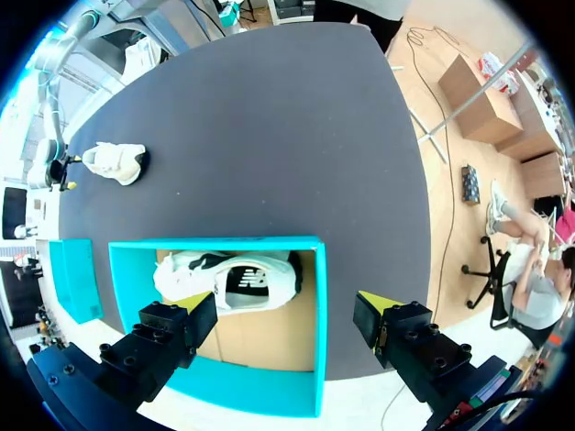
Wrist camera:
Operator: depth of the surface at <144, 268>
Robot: 32.8 cm.
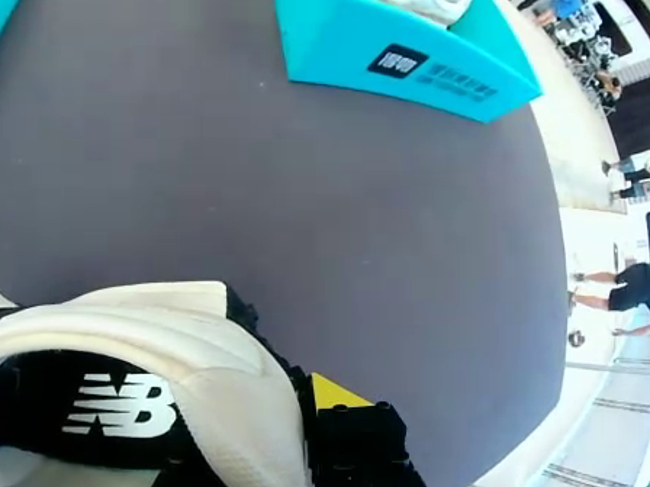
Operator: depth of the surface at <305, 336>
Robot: 28.4 cm.
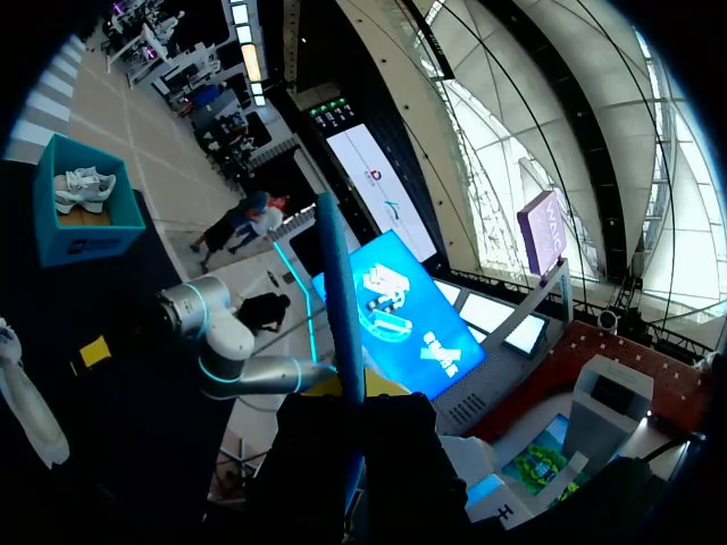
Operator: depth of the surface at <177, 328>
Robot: 30.8 cm.
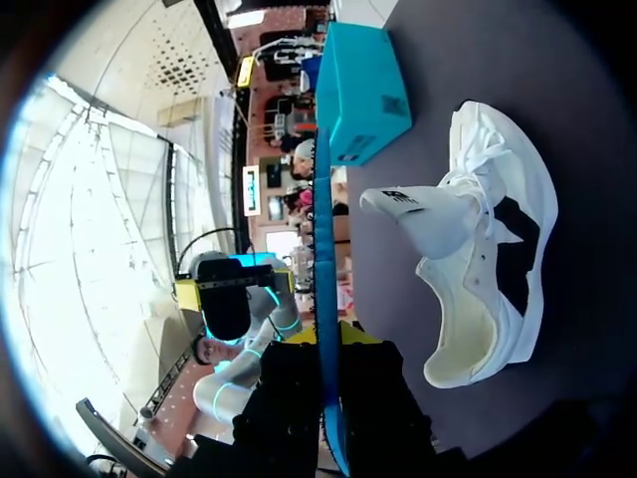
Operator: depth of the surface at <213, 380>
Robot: 39.6 cm.
